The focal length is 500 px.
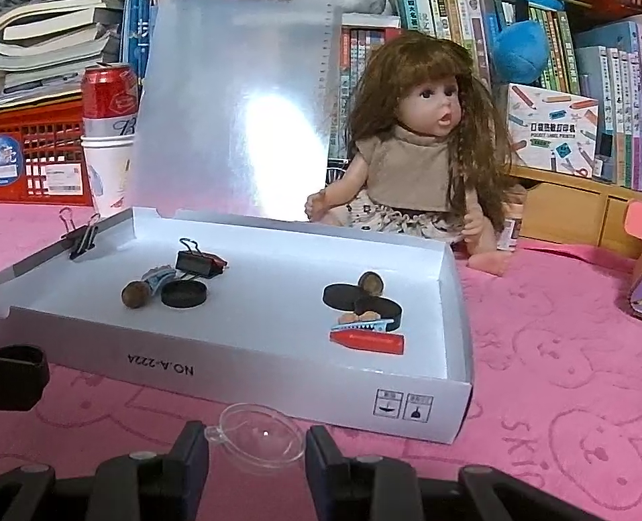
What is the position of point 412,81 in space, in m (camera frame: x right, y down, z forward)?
(0.089, -0.168, 0.444)

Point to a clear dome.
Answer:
(261, 434)

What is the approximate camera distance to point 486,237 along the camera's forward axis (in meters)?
0.466

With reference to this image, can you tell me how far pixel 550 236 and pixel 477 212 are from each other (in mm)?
157

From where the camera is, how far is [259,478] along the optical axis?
0.191 m

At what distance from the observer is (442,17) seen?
0.567 metres

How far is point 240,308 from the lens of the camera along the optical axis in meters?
0.339

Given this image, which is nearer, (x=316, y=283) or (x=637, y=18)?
(x=316, y=283)

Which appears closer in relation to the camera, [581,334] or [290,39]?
[581,334]

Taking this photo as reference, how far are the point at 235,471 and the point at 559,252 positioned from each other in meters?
0.484

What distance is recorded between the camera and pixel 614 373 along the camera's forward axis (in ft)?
0.980

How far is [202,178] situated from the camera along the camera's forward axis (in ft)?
1.744

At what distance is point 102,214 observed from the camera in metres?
0.553

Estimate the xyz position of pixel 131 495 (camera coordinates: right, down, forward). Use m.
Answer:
(-0.030, 0.038, 0.070)

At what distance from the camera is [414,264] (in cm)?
42.3

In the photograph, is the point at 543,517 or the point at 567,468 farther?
the point at 567,468

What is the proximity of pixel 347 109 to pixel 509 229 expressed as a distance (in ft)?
0.714

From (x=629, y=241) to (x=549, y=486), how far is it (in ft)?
1.448
